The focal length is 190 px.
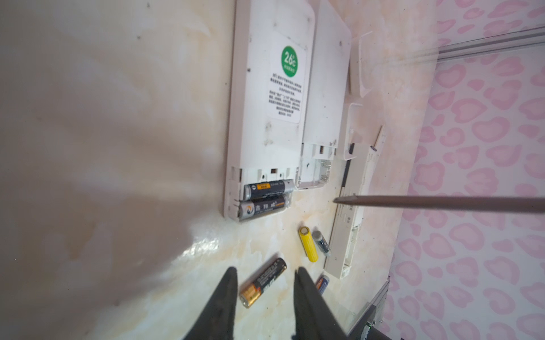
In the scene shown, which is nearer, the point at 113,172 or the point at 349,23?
the point at 113,172

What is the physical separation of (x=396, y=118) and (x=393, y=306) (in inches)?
25.12

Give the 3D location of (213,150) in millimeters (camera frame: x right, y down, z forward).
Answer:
(-28, -10, 104)

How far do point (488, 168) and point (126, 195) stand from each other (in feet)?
2.785

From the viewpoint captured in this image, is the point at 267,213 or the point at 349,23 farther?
the point at 349,23

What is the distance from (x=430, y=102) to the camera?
65.3 centimetres

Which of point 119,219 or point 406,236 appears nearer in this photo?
point 119,219

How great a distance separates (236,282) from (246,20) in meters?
0.120

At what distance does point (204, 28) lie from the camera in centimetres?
9.0

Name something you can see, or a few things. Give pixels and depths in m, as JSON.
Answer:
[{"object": "white remote control", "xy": [265, 97], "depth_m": 0.103}]

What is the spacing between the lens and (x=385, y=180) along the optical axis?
0.383 metres

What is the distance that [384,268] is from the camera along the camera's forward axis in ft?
1.814

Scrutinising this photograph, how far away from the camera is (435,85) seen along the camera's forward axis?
65.0 centimetres

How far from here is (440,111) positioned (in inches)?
24.96

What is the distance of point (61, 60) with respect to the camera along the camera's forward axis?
2.38 inches

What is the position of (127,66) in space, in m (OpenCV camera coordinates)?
(-0.052, -0.037, 0.072)

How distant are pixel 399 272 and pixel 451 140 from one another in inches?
17.53

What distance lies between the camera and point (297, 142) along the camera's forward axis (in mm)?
124
